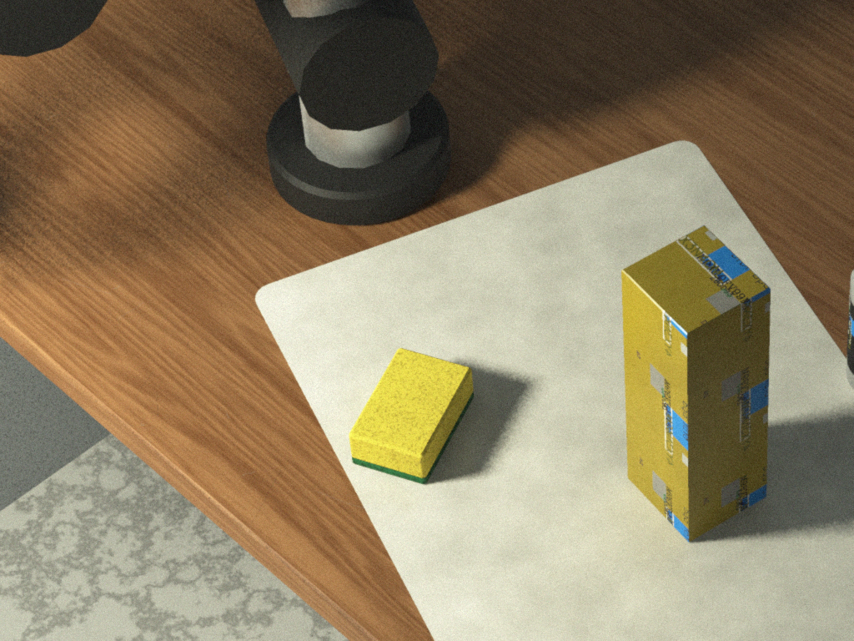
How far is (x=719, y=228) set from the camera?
7.560ft

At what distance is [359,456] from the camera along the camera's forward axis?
7.109 ft

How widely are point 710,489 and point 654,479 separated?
4.5 cm

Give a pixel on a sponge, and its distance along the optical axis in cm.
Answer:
(411, 416), 216.1 cm

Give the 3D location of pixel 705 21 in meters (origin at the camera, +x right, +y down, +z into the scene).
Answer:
(0.219, -0.235, 2.455)

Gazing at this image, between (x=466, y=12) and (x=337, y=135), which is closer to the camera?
(x=337, y=135)

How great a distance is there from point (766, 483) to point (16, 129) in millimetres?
679

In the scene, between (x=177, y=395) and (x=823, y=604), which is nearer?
(x=823, y=604)

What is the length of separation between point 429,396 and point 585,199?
0.245 m

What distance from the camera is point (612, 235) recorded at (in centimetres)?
230.6

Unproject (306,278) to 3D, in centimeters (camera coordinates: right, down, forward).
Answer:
(-8.9, -3.1, 229.9)

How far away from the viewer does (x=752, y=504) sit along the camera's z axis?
2.127m

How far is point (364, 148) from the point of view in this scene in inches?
90.86

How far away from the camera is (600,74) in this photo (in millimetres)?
2423

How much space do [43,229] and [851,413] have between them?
624 millimetres

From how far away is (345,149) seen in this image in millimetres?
2309

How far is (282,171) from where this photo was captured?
7.640 ft

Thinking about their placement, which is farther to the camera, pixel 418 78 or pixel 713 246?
pixel 418 78
